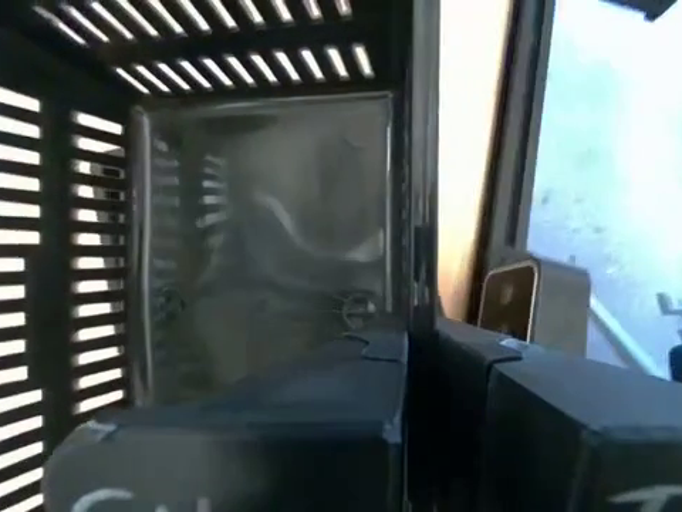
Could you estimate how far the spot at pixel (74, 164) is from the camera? 0.175 m
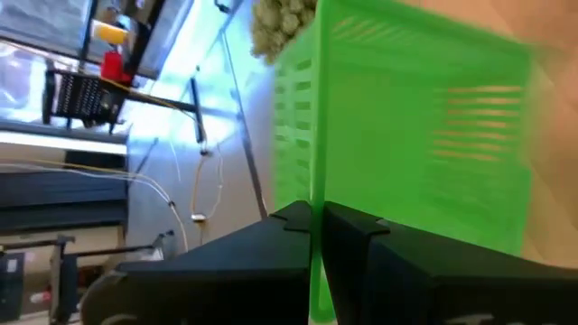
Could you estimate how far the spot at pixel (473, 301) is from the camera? 0.041 m
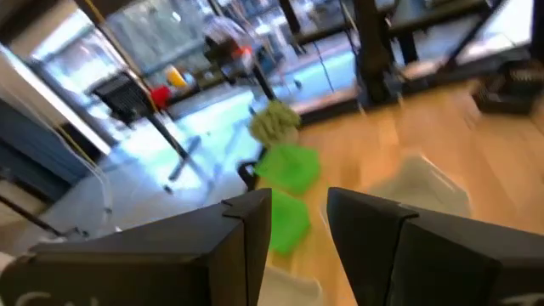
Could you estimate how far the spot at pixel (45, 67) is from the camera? 3.972 m
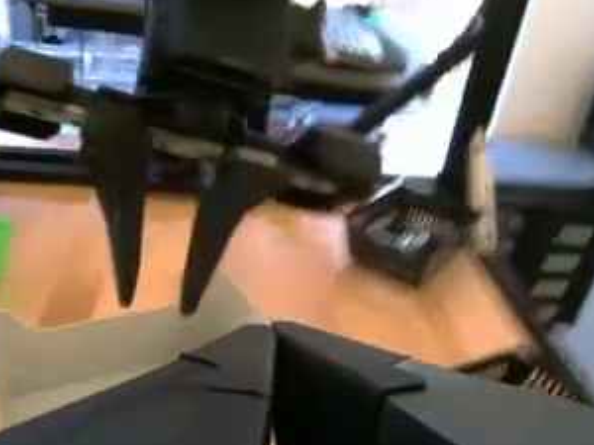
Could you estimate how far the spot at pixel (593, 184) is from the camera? 1.024 m
